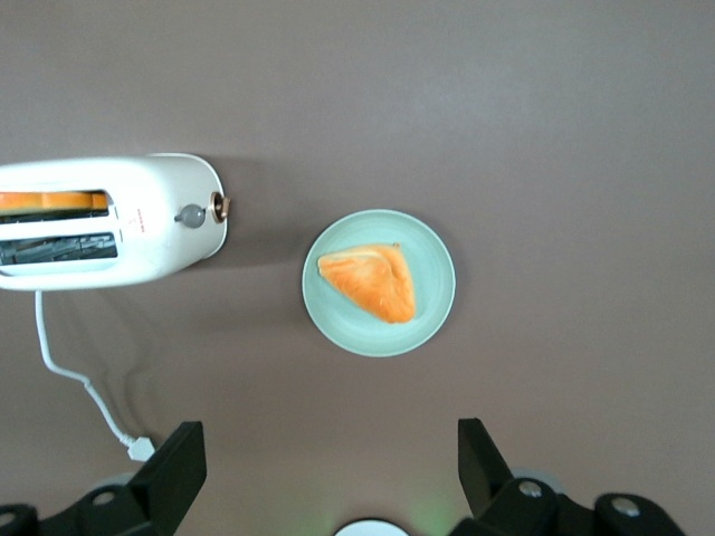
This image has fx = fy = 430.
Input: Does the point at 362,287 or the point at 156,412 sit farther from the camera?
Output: The point at 156,412
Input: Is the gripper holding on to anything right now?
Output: No, nothing
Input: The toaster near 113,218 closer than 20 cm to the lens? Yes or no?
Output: No
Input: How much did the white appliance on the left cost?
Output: Can't tell from the photo
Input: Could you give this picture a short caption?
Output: A piece of golden bread on a pale green plate sits beside a white toaster.
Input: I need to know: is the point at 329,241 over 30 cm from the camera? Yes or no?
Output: Yes
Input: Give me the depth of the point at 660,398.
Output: 61.3 cm
